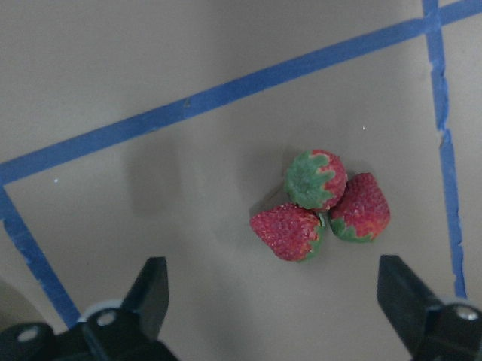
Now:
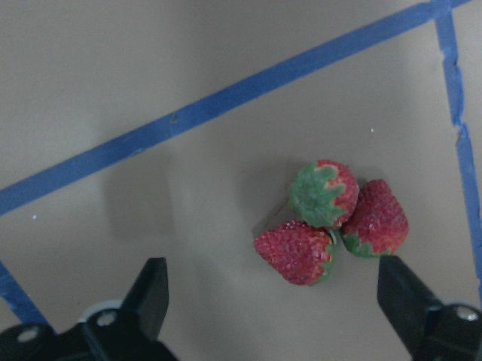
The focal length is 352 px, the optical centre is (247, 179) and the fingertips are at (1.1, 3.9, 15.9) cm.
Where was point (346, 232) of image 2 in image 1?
[333, 216]
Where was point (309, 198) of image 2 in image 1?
[302, 182]
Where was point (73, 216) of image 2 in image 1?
[91, 183]
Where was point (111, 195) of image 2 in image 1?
[126, 167]
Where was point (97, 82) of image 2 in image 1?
[123, 65]
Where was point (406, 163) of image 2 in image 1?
[393, 161]
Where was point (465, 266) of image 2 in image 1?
[442, 260]
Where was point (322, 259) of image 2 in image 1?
[310, 238]
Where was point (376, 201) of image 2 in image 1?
[362, 191]
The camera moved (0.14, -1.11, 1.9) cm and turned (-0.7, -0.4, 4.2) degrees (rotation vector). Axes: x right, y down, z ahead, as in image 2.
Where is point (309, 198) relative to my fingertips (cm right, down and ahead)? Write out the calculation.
Match in image 1: (302, 182)
Lens distortion: small
Corrected for the turn = (302, 182) rotated by (0.7, 0.4, -4.2) degrees = (304, 174)
Disparity in y = 174 - 198 = -24 px
Pixels from centre = 174 - 179 = -5 px
Depth = (focal length · move down - pixels from centre · move ahead) / disparity = (352 · (-1.11) - (-5) · 1.9) / (-24) = (-390.72 - (-9.5)) / (-24) = -381.22 / (-24) = 15.9 cm
Right of the camera = (x - centre x) · depth / focal length = (309 - 247) · 15.9 / 352 = 2.8 cm
Down from the camera = (y - centre y) · depth / focal length = (198 - 179) · 15.9 / 352 = 0.9 cm
Offset = (right, down, depth) - fingertips = (2.8, 0.9, 15.9) - (1.1, 3.9, 15.9) = (1.7, -3.0, 0.0) cm
Would the fingertips close on that exact spot? no
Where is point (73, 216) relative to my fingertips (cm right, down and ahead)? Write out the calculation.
Match in image 1: (91, 183)
Lens distortion: small
Corrected for the turn = (91, 183) rotated by (0.7, 0.4, -4.2) degrees = (95, 190)
Disparity in y = 190 - 216 = -26 px
Pixels from centre = 190 - 179 = 11 px
Depth = (focal length · move down - pixels from centre · move ahead) / disparity = (352 · (-1.11) - 11 · 1.9) / (-26) = (-390.72 - 20.9) / (-26) = -411.62 / (-26) = 15.8 cm
Right of the camera = (x - centre x) · depth / focal length = (73 - 247) · 15.8 / 352 = -7.8 cm
Down from the camera = (y - centre y) · depth / focal length = (216 - 179) · 15.8 / 352 = 1.7 cm
Offset = (right, down, depth) - fingertips = (-7.8, 1.7, 15.8) - (1.1, 3.9, 15.9) = (-8.9, -2.2, -0.1) cm
Would the fingertips close on that exact spot? no
